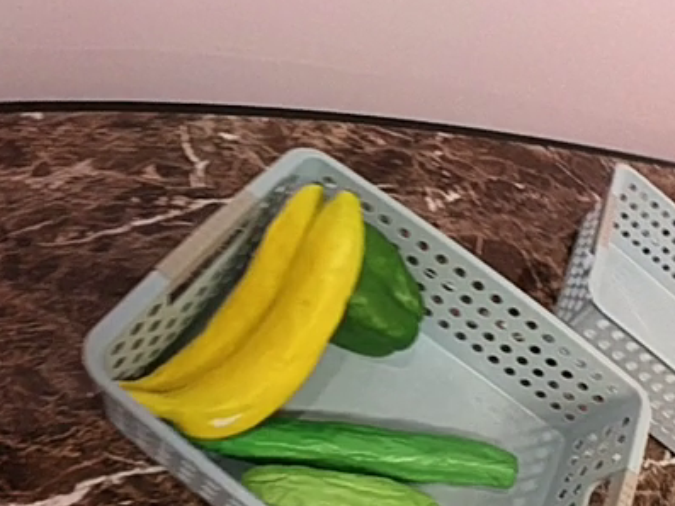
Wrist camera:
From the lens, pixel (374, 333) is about 13.9in away.
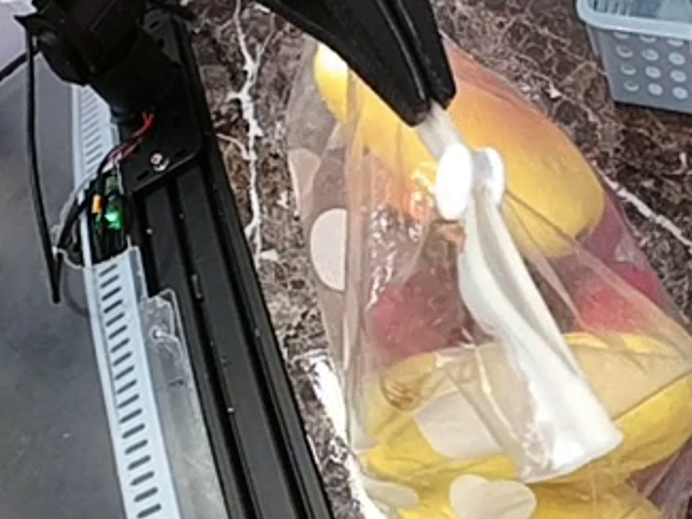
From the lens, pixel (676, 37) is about 12.5in away.
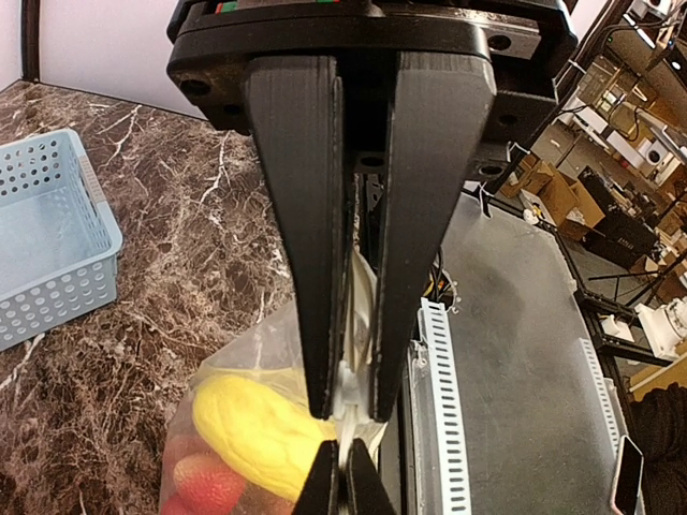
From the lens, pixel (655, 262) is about 109.8in away.
